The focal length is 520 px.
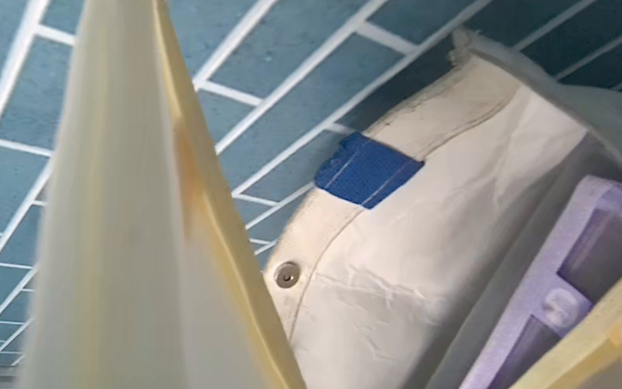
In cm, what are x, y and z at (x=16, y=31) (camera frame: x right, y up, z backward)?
(-12.0, 6.2, -18.6)

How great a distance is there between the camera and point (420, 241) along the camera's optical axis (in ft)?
1.000

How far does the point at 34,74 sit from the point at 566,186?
0.238 m

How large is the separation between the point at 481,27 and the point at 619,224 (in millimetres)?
90

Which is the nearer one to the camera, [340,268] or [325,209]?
[325,209]

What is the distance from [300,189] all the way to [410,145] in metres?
0.121

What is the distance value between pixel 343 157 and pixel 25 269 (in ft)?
1.018

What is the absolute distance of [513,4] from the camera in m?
0.242

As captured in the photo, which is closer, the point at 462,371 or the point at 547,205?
the point at 547,205

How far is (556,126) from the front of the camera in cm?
25.3

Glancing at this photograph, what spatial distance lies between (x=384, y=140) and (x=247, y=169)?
4.00 inches

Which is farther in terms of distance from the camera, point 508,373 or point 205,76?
point 508,373

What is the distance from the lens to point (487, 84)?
21.6 cm

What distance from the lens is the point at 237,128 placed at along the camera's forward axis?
281mm

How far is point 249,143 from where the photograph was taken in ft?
0.971

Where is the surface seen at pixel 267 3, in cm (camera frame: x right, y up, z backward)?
(-1.8, 7.2, -20.7)

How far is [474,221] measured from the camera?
1.000 feet

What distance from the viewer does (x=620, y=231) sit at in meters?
0.238

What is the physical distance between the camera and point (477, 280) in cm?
33.6

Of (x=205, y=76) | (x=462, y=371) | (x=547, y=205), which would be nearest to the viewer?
(x=205, y=76)

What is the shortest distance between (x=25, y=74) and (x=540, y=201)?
0.798 feet

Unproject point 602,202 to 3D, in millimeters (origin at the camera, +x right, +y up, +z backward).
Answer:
(109, -1, -240)

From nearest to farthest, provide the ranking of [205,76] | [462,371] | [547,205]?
1. [205,76]
2. [547,205]
3. [462,371]
